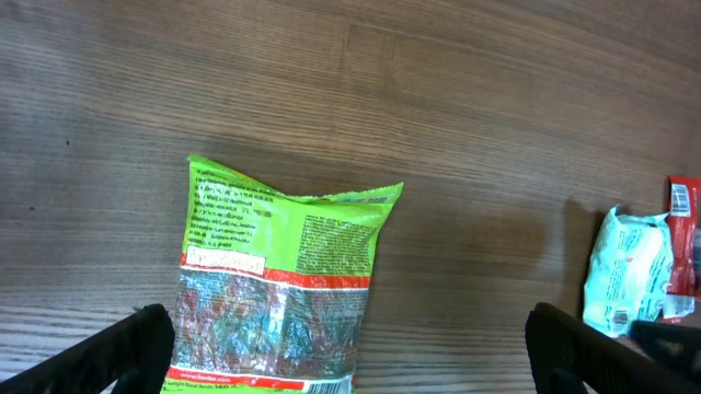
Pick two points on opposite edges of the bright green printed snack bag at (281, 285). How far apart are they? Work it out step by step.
Actual span ~ 12.7 cm
Edges: (179, 274), (367, 295)
Span in the image = sqrt((367 - 179)**2 + (295 - 274)**2) = 189 px
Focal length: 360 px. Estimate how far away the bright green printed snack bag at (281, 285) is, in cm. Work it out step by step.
Distance from the camera = focal length * actual span / span in the image = 360 * 12.7 / 189 = 24.2 cm
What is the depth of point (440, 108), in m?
0.286
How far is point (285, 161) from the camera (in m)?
0.255
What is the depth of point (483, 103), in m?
0.297
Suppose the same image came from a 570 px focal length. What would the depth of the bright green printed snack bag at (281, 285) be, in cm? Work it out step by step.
Distance from the camera = focal length * actual span / span in the image = 570 * 12.7 / 189 = 38.3 cm
